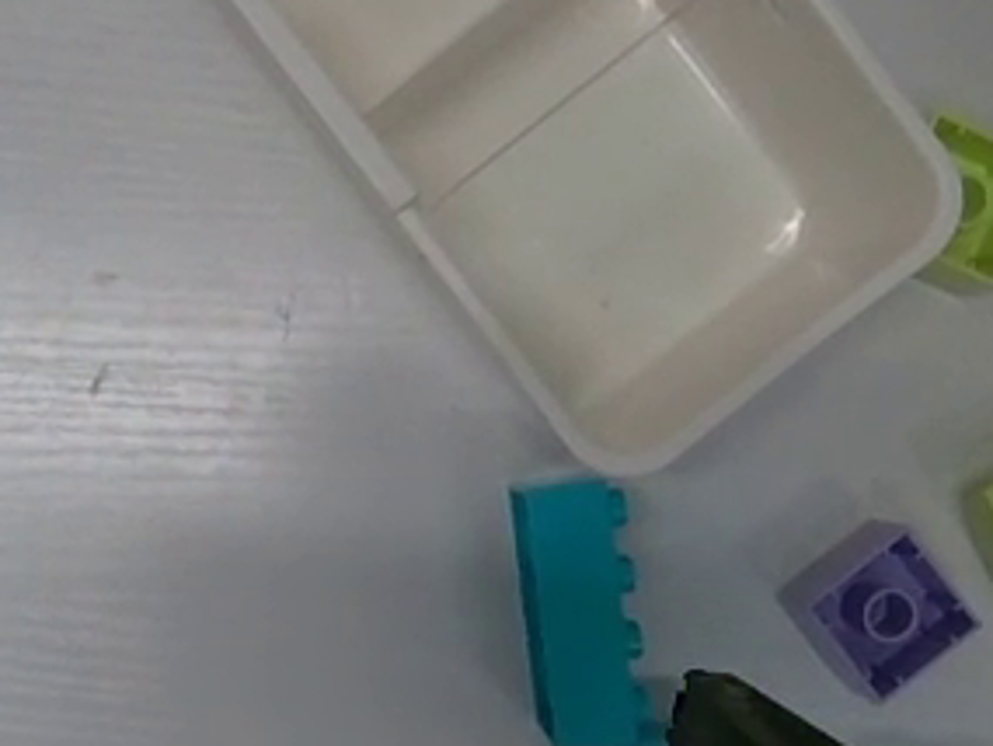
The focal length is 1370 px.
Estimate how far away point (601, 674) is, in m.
0.319
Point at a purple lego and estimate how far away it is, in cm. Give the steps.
Location: (872, 604)
Edge pixels: (834, 552), (922, 669)
Size in the image = sqrt((922 - 834)^2 + (669 - 552)^2) = 146 px
Real size ≈ 3.5 cm
Depth = focal length * real size / size in the image = 1370 * 3.5 / 146 = 32.8 cm
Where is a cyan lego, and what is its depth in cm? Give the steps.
Location: (580, 576)
Edge pixels: (524, 623), (624, 612)
Size in the image = sqrt((624 - 524)^2 + (623 - 612)^2) = 101 px
Real size ≈ 2.4 cm
Depth = focal length * real size / size in the image = 1370 * 2.4 / 101 = 32.6 cm
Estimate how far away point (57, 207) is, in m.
0.339
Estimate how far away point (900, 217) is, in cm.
29.4
